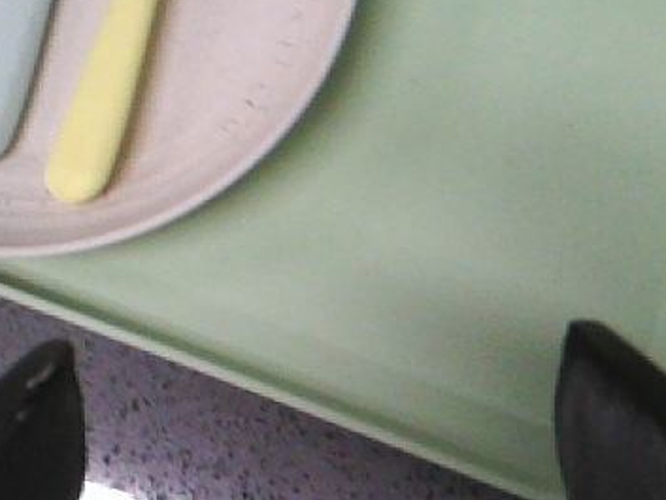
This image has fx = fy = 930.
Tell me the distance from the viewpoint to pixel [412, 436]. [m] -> 0.267
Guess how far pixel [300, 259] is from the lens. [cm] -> 28.1
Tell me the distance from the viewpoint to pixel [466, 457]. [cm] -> 26.7
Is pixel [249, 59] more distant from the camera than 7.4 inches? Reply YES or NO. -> YES
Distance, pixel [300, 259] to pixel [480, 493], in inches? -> 3.3
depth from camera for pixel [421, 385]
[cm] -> 27.5
